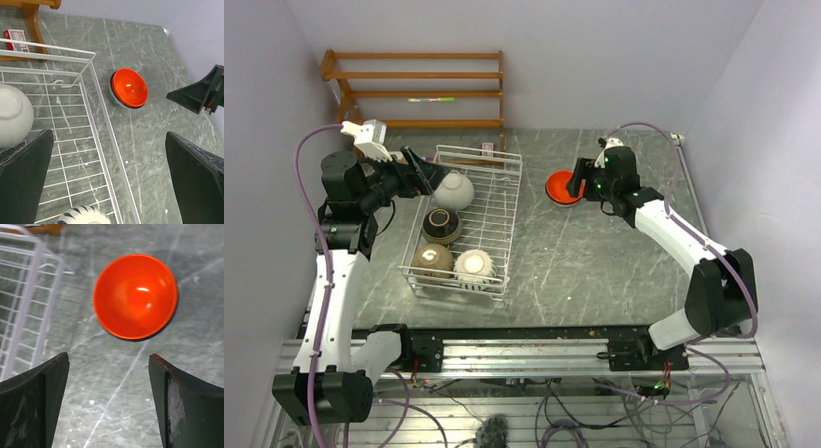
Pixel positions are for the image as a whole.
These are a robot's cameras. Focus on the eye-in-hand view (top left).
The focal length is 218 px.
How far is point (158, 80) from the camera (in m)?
0.777
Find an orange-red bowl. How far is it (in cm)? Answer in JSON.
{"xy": [128, 88], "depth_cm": 61.7}
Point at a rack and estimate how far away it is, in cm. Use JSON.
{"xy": [106, 115], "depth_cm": 49.5}
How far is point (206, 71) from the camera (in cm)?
89.8
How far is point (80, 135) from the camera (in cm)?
51.5
